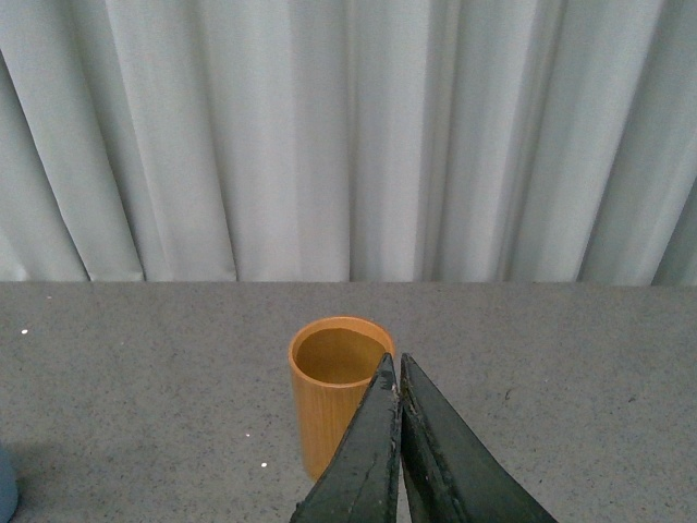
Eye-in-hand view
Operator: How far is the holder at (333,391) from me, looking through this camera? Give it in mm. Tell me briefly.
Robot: 308 mm, roughly.
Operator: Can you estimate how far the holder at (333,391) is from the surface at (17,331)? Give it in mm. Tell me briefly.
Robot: Best guess: 488 mm.
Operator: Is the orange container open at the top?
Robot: Yes, it is
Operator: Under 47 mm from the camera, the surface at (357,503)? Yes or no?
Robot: no
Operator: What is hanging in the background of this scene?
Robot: Pale grey curtains
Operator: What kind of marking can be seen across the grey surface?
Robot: Small specks
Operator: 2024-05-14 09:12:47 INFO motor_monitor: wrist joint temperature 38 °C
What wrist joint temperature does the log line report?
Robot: 38 °C
